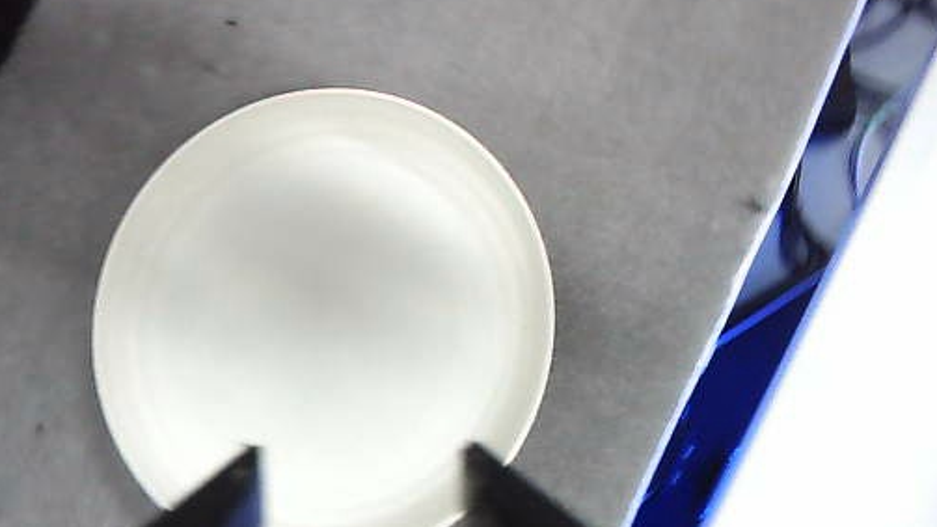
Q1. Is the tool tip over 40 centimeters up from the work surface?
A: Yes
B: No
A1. B

